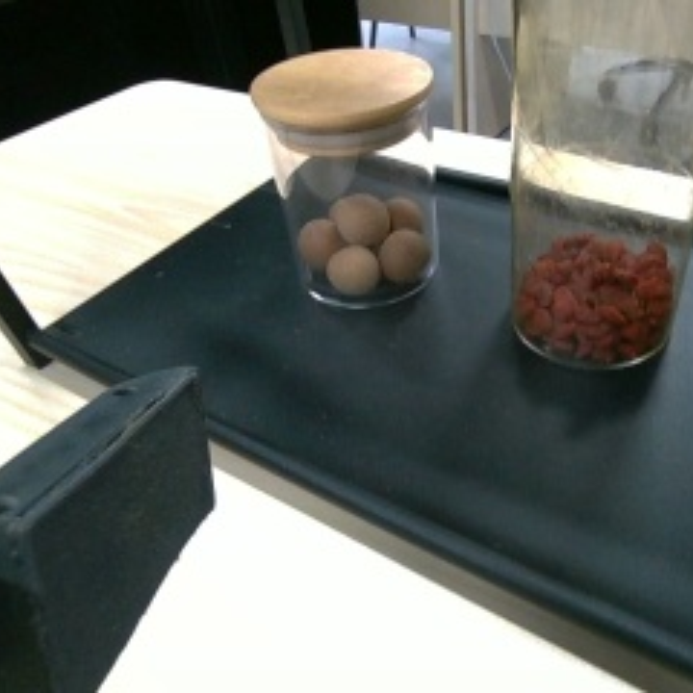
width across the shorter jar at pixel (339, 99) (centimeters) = 6.1
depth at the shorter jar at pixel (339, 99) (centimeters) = 21.7
